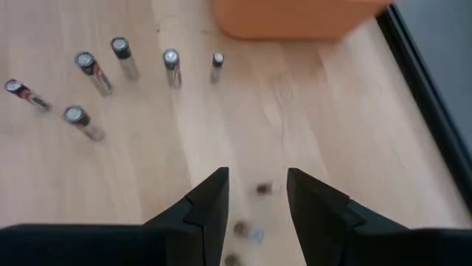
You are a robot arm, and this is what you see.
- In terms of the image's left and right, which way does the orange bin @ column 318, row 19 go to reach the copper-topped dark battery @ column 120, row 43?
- Left.
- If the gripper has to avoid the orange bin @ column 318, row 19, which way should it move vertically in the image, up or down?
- Down.
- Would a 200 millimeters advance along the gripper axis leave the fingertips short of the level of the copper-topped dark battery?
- No.
